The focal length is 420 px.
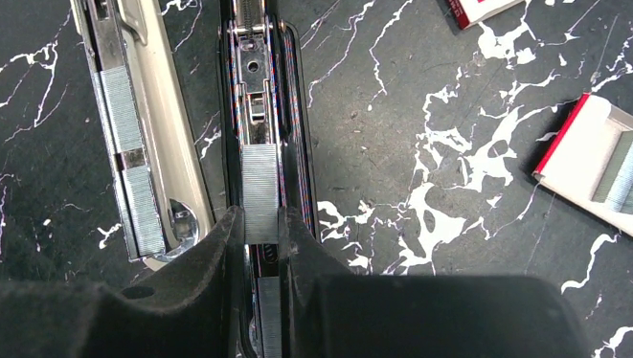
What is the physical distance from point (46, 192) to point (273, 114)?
121 millimetres

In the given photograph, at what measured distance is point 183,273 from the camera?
0.08 meters

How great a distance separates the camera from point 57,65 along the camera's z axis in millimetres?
185

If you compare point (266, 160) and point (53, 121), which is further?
point (53, 121)

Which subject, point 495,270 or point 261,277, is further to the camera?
point 495,270

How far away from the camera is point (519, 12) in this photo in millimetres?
183

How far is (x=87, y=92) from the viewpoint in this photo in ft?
0.61

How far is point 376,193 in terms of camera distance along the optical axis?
187 mm

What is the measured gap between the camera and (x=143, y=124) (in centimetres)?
16.1

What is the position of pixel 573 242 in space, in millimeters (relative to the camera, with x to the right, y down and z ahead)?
(110, 27, 188)

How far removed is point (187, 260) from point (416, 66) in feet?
0.45

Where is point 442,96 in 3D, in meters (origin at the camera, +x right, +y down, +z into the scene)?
(0.055, -0.036, 0.185)

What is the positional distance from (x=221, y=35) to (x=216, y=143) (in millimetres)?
48

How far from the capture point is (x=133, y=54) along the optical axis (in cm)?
16.4

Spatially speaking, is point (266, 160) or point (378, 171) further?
point (378, 171)

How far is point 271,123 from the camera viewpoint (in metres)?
0.15

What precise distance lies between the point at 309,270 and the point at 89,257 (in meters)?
0.15

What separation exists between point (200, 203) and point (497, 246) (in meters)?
0.13

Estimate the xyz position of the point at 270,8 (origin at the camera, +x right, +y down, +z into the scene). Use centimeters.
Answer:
(-1.8, -6.6, 15.6)

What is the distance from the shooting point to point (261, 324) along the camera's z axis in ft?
0.51

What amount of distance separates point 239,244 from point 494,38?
0.14 m
